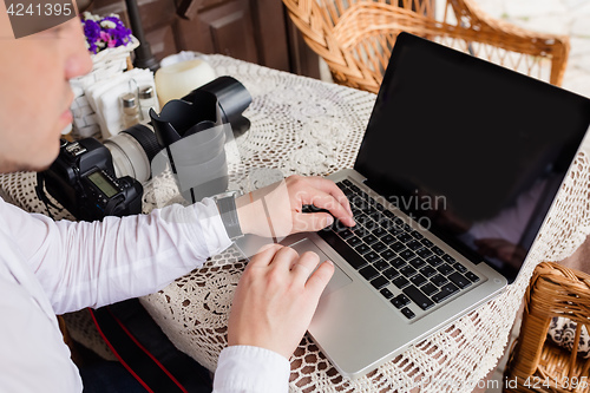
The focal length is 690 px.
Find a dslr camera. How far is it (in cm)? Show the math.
Pixel: (133, 152)
Edge pixels: (46, 204), (244, 89)
Span in the image = √((244 − 46)² + (204 − 89)²) = 229 px
Physical span ≈ 31.1 cm
Distance = focal length × physical span / span in the image = 690 × 31.1 / 229 = 93.7 cm
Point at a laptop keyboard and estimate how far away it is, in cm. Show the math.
Pixel: (395, 255)
Edge pixels: (308, 207), (450, 296)
Span in the image = √((450 − 308)² + (296 − 207)²) = 168 px
Physical span ≈ 20.2 cm
Distance = focal length × physical span / span in the image = 690 × 20.2 / 168 = 83.0 cm
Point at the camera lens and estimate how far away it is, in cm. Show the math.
Pixel: (133, 151)
Edge pixels: (131, 176), (137, 124)
Span in the image = √((137 − 131)² + (176 − 124)²) = 52 px
Physical span ≈ 7.6 cm
Distance = focal length × physical span / span in the image = 690 × 7.6 / 52 = 100.8 cm
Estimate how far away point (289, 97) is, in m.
1.22
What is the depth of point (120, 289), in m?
0.86
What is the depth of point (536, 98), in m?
0.78
